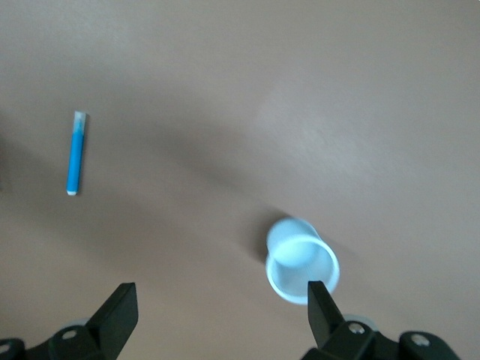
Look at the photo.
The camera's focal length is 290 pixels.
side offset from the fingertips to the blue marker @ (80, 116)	left 23.3 centimeters
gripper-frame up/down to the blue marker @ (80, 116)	up 12.5 centimeters
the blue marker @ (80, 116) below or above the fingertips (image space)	above
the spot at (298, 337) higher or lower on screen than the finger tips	lower
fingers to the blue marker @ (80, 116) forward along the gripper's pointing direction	29.5 centimeters
